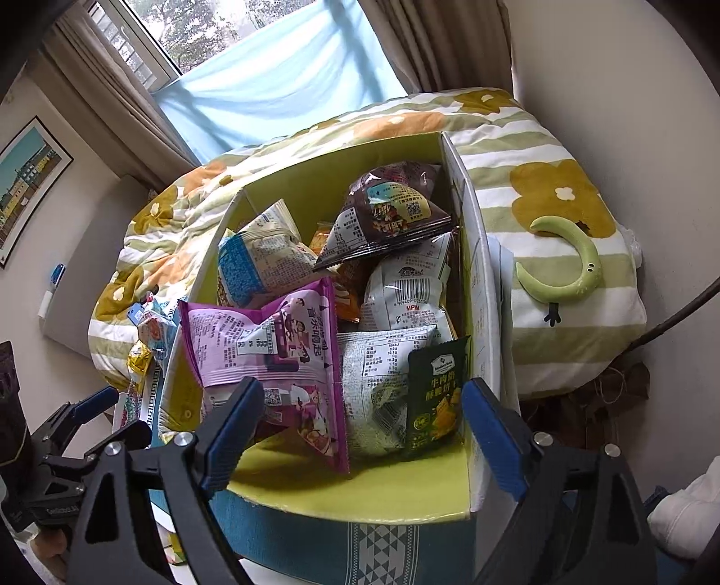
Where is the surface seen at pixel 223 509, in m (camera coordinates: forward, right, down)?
(0.242, -0.168, 0.248)

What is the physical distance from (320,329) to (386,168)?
0.15 meters

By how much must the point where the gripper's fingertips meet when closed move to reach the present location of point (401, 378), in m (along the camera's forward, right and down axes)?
(0.044, 0.025, 0.009)

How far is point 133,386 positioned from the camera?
40.3 cm

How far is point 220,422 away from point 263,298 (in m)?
0.16

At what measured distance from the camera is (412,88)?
3.021ft

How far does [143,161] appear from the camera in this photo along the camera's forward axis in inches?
40.78

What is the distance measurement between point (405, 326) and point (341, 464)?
0.348 ft

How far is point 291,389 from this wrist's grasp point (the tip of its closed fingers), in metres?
0.04

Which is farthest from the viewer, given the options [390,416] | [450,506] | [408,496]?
[390,416]

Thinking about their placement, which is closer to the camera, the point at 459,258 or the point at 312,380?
the point at 312,380

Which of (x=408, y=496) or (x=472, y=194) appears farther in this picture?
(x=472, y=194)

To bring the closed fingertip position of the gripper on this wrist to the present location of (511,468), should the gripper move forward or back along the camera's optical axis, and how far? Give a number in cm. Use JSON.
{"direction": "back", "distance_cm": 6.7}

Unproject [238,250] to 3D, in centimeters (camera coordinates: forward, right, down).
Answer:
(21.2, -10.1, -4.7)

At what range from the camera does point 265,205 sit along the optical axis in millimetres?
303

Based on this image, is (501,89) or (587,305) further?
(501,89)

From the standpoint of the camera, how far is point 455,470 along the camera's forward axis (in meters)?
0.13

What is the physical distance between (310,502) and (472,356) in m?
0.13

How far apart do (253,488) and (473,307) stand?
18.5 cm

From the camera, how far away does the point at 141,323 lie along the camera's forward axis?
13.83 inches

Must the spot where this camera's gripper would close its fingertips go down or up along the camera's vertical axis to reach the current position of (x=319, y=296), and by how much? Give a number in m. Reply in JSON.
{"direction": "up", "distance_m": 0.043}

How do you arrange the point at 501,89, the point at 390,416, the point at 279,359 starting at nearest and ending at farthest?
the point at 279,359 < the point at 390,416 < the point at 501,89

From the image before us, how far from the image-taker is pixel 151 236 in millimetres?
957

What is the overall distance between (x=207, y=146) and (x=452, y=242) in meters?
1.65

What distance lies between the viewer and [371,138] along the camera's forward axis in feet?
2.36

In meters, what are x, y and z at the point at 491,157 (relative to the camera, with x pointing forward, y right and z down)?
(0.556, 0.324, -0.372)

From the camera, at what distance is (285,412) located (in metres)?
0.14
